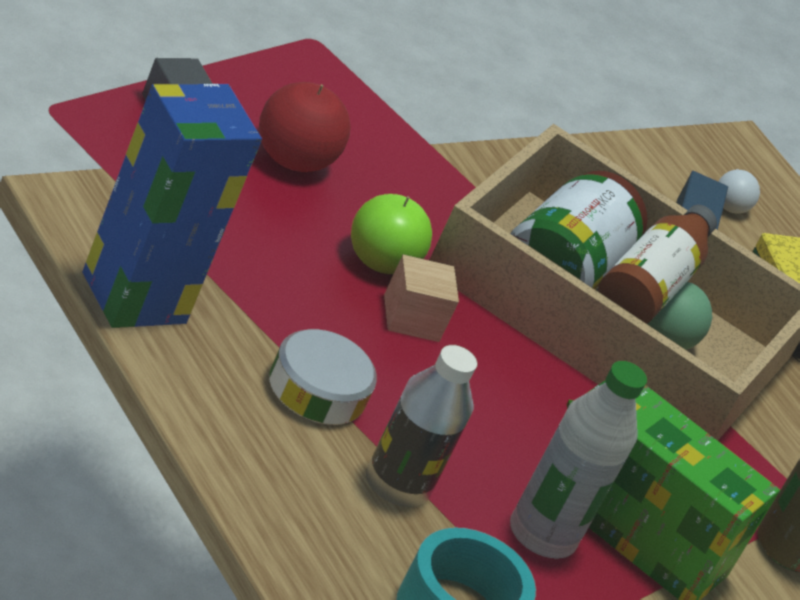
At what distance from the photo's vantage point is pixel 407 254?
2.50m

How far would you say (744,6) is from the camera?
14.647 feet

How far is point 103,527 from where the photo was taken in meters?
3.10

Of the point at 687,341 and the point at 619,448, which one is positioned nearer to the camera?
the point at 619,448

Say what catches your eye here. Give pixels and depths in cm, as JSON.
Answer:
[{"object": "ball", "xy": [685, 317], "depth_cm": 254.6}, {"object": "bottle", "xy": [580, 465], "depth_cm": 226.1}]

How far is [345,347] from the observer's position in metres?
2.38

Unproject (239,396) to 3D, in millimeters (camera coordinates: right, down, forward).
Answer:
(-131, 79, 2338)

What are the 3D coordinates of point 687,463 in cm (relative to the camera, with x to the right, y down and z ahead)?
(23.1, 13.2, 230.3)

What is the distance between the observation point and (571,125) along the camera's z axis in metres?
4.03

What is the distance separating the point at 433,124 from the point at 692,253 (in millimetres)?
1412

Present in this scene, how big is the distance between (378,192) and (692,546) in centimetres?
50.0

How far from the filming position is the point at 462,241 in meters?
2.53

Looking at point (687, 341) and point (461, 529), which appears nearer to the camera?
point (461, 529)

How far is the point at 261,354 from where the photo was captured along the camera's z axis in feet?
7.84

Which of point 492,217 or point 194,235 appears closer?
point 194,235

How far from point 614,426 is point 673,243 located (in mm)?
324

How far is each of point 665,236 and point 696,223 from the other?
4.3 centimetres

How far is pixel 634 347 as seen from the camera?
2.48m
